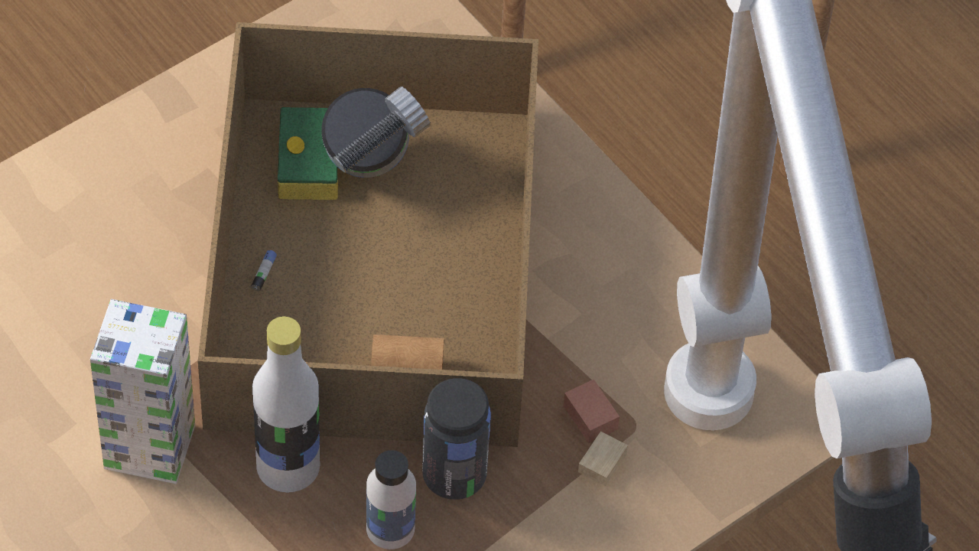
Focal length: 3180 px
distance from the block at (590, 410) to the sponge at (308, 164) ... 39 cm
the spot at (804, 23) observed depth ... 253 cm
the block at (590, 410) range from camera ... 303 cm
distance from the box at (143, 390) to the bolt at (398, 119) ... 41 cm
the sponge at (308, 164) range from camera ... 316 cm
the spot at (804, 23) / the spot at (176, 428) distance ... 76 cm
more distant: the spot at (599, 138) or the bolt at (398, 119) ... The spot at (599, 138)
